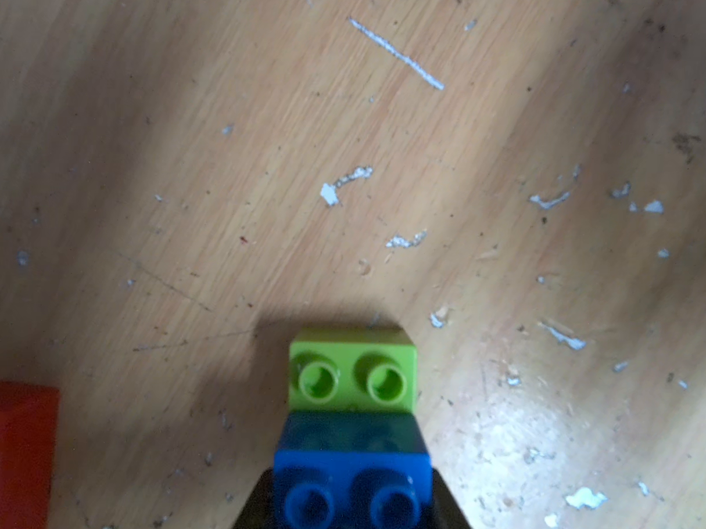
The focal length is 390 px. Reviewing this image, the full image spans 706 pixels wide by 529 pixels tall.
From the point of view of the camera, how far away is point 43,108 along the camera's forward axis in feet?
0.347

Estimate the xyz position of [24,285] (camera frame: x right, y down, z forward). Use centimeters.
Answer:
(-9.3, 0.6, 10.8)

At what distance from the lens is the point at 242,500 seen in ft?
0.370

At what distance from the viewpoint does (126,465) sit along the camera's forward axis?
11.1 centimetres

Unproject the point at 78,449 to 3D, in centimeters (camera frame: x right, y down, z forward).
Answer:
(-7.9, 5.0, 11.0)

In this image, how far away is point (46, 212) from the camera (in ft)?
0.351

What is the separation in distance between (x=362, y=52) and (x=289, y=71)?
0.021 m

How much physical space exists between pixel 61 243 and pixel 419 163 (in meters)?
0.103

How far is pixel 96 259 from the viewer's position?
0.108 m

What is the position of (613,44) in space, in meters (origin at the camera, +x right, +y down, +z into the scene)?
(0.073, -0.058, 0.112)

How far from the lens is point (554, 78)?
0.111m

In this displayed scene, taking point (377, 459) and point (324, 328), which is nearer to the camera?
point (377, 459)

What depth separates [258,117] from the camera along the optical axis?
0.355ft

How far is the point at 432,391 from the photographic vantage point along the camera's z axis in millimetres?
114

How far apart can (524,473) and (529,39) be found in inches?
4.57

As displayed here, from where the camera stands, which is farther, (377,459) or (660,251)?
(660,251)

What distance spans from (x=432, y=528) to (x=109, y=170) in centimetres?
11.4

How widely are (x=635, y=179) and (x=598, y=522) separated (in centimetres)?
9.4

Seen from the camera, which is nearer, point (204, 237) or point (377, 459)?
point (377, 459)

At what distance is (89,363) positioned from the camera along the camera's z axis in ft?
0.359

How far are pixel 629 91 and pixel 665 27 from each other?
1.9 centimetres
